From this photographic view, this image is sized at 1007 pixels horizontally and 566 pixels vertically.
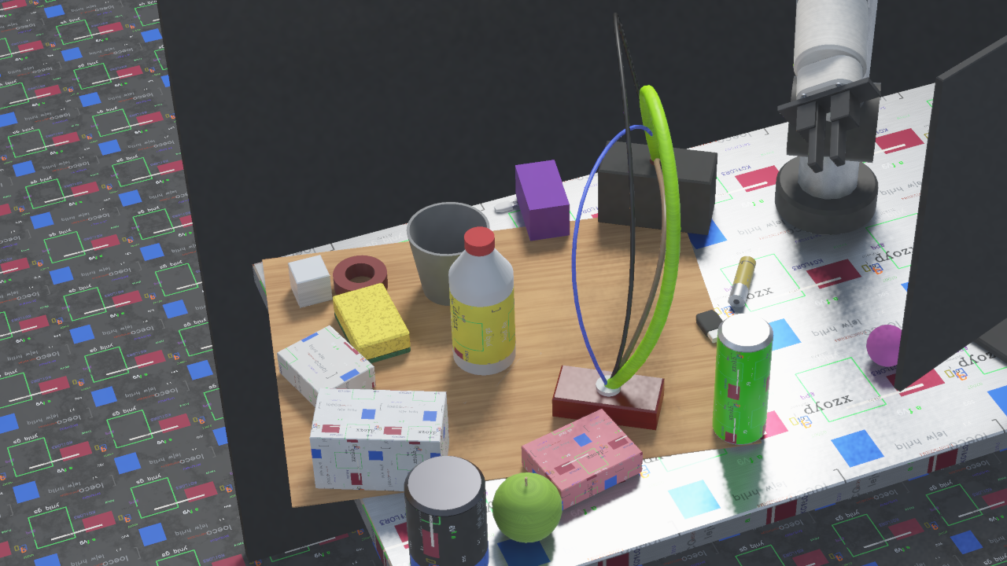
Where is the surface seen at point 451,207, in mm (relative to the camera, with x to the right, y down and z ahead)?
(-56, -80, 2253)

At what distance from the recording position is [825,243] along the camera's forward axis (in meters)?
2.31

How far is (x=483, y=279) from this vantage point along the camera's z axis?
6.875 ft

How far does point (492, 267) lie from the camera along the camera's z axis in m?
2.10

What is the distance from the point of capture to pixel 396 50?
2555 mm

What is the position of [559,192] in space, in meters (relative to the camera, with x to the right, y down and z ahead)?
(0.061, -0.099, 2.319)

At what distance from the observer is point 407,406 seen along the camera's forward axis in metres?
2.04

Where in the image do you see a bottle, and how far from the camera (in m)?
(482, 306), 2.108 m

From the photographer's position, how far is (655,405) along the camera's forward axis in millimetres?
2094

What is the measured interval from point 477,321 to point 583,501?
217 mm

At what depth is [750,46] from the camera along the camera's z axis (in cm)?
276.2

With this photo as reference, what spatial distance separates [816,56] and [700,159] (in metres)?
0.43

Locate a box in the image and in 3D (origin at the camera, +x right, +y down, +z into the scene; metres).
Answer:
(584, 457), at (0.078, 0.168, 2.042)

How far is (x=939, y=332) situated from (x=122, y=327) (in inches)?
68.35

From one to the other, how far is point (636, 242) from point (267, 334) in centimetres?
64.5

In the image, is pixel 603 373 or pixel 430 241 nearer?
pixel 603 373

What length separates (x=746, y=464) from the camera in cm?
207.1

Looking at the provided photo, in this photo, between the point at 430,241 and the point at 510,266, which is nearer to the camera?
the point at 510,266
